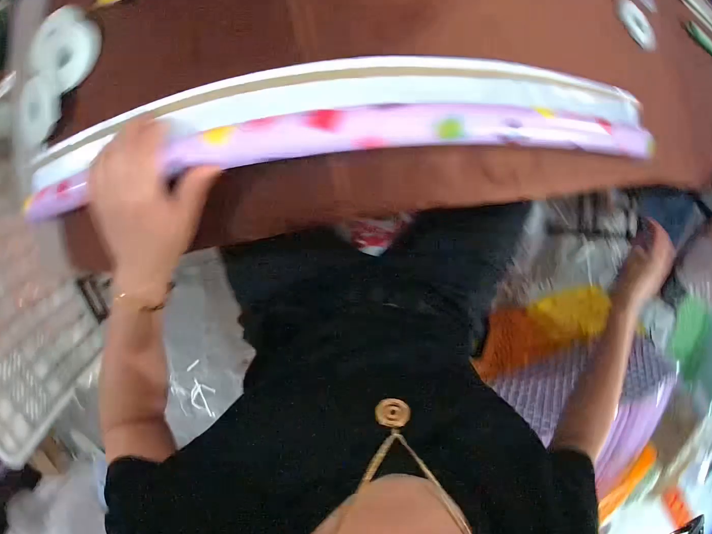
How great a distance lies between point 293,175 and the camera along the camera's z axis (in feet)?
0.750

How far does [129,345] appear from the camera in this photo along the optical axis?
0.749 feet

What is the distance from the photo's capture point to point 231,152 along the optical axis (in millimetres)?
195

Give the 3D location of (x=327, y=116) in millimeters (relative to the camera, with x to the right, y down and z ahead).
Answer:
(-17, -102, 194)

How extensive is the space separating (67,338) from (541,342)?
4.405ft

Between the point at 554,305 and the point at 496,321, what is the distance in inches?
13.08

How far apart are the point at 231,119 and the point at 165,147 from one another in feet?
0.186

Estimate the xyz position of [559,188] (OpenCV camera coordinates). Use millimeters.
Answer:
(208, -76, 259)

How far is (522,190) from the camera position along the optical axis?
0.257 m

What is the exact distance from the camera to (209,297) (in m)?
1.083

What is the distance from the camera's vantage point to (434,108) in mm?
197

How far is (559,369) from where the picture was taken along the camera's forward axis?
0.730 metres

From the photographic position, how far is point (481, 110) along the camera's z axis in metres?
0.198

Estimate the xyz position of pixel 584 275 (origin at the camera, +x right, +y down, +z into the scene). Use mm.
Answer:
(1085, 47, 1183)

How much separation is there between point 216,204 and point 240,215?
0.022 meters

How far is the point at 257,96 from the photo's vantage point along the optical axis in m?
0.190
